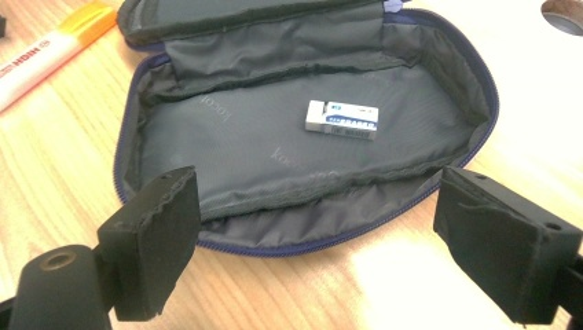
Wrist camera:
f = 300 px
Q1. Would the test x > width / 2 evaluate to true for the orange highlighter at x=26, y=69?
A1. no

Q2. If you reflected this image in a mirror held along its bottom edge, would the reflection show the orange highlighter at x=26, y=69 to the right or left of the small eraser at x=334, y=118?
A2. left

